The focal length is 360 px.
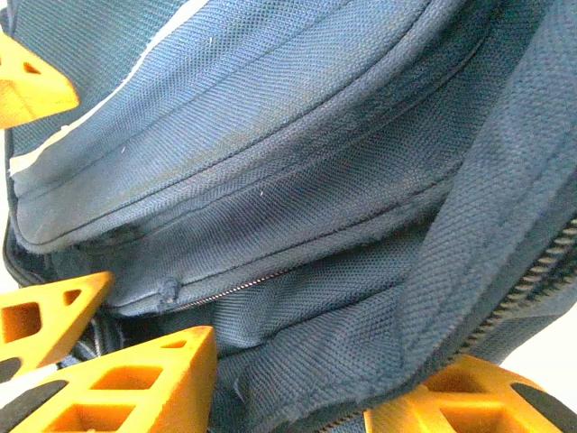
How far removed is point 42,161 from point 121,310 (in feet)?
0.247

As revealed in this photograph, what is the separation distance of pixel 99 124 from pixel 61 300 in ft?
0.209

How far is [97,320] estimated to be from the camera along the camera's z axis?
0.129 meters

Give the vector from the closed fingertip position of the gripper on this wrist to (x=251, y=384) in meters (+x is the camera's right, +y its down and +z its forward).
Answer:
(-0.009, 0.006, -0.012)

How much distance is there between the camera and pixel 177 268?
4.52 inches

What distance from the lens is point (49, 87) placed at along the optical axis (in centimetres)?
13.6

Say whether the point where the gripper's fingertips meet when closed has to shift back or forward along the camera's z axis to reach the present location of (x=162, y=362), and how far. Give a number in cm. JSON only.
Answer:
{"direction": "back", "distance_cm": 2.2}

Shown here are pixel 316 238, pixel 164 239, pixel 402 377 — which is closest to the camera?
pixel 402 377

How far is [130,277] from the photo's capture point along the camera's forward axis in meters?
0.128

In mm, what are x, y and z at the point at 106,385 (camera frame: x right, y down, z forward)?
(-35, 33, 68)

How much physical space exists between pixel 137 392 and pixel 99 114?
0.106m

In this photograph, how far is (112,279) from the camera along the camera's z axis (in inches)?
5.05

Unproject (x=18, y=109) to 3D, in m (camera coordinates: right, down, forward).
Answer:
(-0.108, -0.042, 0.141)

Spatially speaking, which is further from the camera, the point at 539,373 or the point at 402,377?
the point at 539,373

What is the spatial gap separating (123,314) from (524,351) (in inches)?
5.58

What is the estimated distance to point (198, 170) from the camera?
0.098 metres

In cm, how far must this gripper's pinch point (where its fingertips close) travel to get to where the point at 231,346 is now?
2.0

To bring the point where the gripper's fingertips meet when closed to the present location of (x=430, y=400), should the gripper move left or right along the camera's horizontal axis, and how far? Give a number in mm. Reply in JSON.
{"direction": "right", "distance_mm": 23}

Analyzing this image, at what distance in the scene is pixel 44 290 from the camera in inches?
4.53

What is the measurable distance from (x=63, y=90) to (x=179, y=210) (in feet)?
0.249

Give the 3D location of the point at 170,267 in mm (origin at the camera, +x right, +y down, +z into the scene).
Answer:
(-38, 17, 117)

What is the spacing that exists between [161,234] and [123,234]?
0.056 feet

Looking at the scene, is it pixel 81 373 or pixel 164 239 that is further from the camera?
pixel 164 239

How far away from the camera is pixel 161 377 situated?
0.066m

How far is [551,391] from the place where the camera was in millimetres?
119

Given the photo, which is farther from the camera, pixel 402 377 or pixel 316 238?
pixel 316 238

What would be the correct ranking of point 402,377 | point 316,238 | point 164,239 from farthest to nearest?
point 164,239
point 316,238
point 402,377
